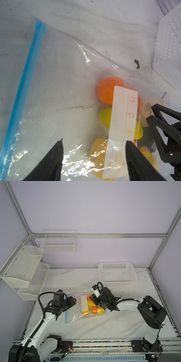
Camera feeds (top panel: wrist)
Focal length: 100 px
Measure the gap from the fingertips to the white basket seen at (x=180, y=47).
Close to 33.2 cm.

